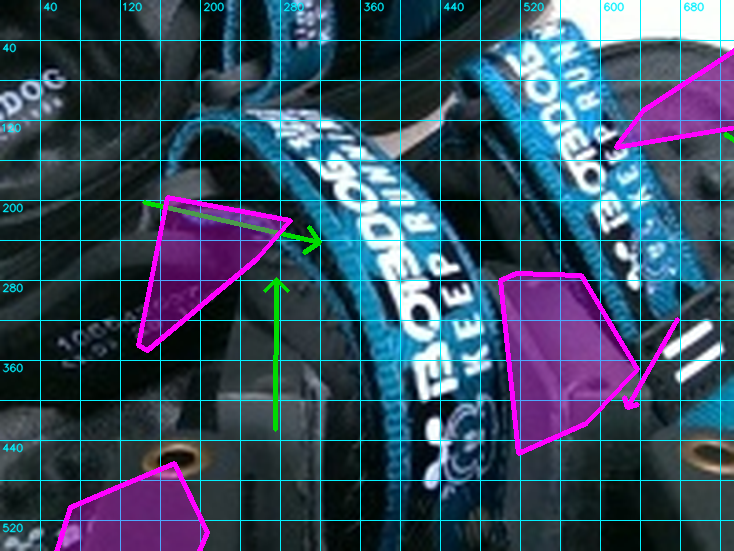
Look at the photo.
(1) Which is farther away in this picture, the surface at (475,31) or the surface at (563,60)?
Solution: surface at (475,31)
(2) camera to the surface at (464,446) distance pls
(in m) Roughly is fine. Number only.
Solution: 0.08
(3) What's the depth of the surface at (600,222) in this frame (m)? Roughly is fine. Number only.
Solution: 0.09
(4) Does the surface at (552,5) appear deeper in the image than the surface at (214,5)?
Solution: Yep
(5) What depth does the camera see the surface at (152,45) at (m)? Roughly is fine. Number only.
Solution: 0.17
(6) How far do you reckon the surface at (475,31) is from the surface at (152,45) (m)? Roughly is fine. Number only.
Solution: 0.07
